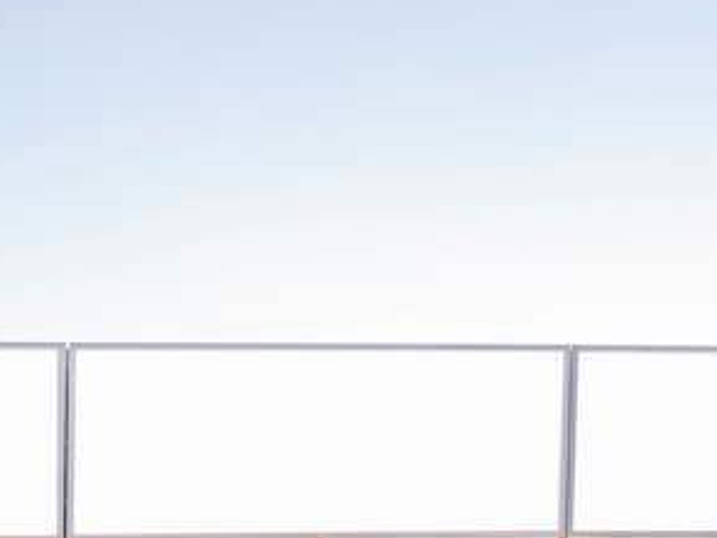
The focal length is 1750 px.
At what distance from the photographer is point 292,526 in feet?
42.6

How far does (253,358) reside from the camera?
12893 mm

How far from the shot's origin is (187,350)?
12.8 metres

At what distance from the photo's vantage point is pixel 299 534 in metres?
13.0

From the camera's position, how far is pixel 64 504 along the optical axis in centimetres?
1264

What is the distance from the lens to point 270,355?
1291cm

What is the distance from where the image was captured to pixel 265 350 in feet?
42.3

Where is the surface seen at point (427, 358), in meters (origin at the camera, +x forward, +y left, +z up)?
(12.99, -0.50, -0.66)

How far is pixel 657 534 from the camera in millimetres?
13458

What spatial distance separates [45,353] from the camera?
495 inches

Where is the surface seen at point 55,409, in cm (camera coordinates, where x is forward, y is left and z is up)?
(1261, 219, -102)
